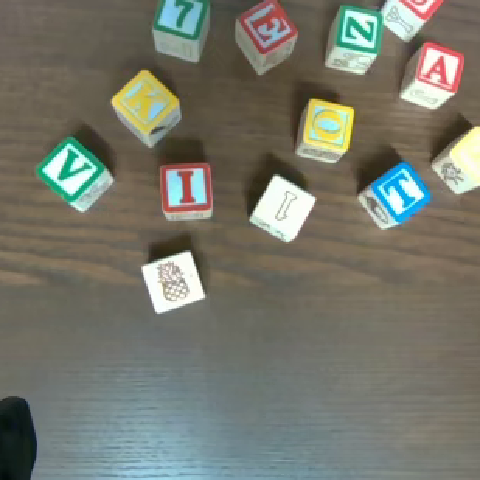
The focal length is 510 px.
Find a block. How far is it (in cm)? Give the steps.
Position in the image: (146, 103)
Endpoints: (128, 128), (167, 88)
Size in pixels = √((167 - 128)² + (128 - 88)²) = 56 px
Physical size ≈ 3.4 cm
Distance from the camera = focal length × physical size / size in pixels = 510 × 3.4 / 56 = 31.0 cm
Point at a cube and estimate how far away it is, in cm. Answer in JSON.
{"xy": [471, 160], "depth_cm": 33.1}
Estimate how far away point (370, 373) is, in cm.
33.9
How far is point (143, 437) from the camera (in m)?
0.318
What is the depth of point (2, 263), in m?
0.316
